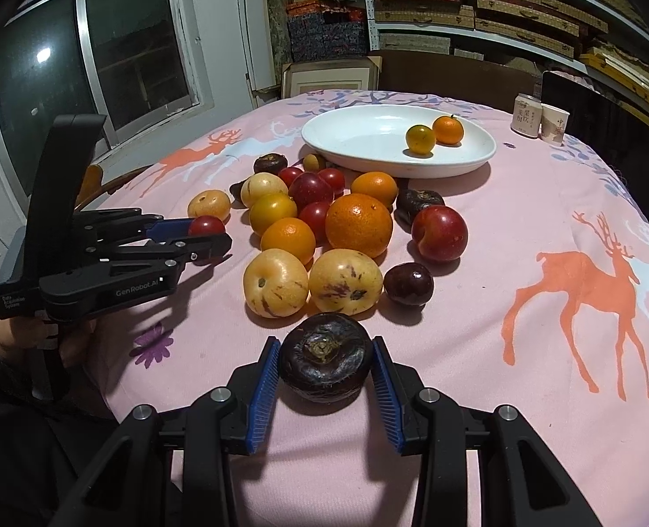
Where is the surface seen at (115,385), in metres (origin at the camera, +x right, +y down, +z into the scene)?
(-0.138, 0.078, 0.126)

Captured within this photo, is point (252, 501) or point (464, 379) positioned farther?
point (464, 379)

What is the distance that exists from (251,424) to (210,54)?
1691 mm

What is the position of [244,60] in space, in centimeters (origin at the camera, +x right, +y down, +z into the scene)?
(-48.2, -123.4, 125.2)

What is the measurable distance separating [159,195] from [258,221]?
0.220 m

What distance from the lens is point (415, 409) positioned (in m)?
0.071

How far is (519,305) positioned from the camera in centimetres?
14.6

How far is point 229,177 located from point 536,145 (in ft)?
1.802

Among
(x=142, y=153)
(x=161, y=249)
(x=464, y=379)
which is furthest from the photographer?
(x=142, y=153)

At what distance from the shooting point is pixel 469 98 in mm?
1057

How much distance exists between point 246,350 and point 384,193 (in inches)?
6.39

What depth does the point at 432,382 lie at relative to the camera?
4.76 inches

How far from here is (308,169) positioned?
28.8 centimetres

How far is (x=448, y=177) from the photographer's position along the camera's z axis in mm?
249

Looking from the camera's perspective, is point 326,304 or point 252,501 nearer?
point 252,501

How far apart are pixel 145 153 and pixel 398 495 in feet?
4.874

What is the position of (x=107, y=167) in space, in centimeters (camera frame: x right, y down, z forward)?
(-99.3, -45.2, 89.4)

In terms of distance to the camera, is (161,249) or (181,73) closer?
(161,249)

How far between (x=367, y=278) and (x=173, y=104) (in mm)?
1576

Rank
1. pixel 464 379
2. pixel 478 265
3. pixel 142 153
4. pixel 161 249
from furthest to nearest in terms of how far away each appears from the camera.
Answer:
pixel 142 153
pixel 478 265
pixel 161 249
pixel 464 379

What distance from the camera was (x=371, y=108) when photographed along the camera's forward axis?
0.404m

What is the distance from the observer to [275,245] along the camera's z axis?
177 mm

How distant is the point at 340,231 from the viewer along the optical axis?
0.583 feet
